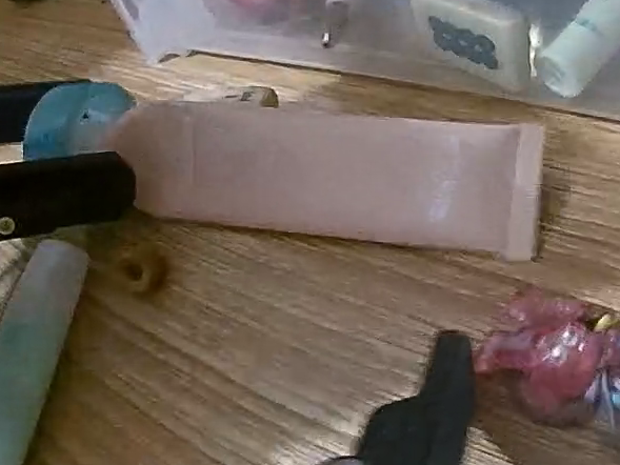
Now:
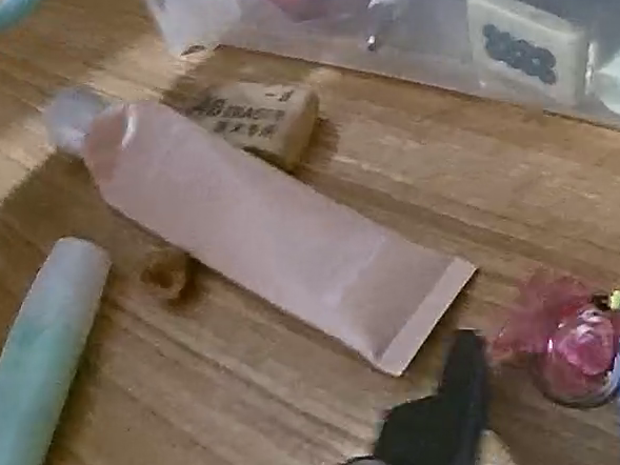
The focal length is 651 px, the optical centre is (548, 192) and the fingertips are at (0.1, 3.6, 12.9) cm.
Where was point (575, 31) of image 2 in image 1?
[513, 17]
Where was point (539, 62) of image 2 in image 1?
[481, 49]
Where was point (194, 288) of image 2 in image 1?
[165, 282]
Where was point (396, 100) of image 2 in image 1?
[350, 94]
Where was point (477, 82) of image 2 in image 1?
[427, 72]
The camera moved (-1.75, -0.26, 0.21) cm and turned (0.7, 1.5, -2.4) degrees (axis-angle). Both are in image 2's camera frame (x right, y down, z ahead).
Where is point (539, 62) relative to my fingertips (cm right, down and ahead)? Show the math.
In image 1: (481, 49)
Lens distortion: small
Corrected for the turn = (481, 49) rotated by (-0.7, -1.5, 2.4) degrees = (470, 54)
Parallax in x = 470 - 539 = -69 px
Pixels from centre = 470 - 548 = -78 px
Depth = (focal length · move right - pixels from centre · move ahead) / parallax = (651 · (-1.75) - (-78) · 0.21) / (-69) = (-1139.25 - (-16.38)) / (-69) = -1122.87 / (-69) = 16.3 cm
Right of the camera = (x - centre x) · depth / focal length = (539 - 548) · 16.3 / 651 = -0.2 cm
Down from the camera = (y - centre y) · depth / focal length = (62 - 192) · 16.3 / 651 = -3.3 cm
Offset = (right, down, depth) - fingertips = (-0.2, -3.3, 16.3) - (0.1, 3.6, 12.9) = (-0.3, -6.9, 3.4) cm
If I closed now, would that point be between the fingertips? no
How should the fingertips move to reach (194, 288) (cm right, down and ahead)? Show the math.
In image 1: (165, 282)
Lens distortion: too large to triangulate
Depth ≈ 14.3 cm
Right of the camera ≈ -8.8 cm
Down from the camera ≈ 2.4 cm
Offset = (right, down, depth) - fingertips = (-8.8, 2.4, 14.3) - (0.1, 3.6, 12.9) = (-8.9, -1.2, 1.4) cm
If I closed now, would that point be between the fingertips? no
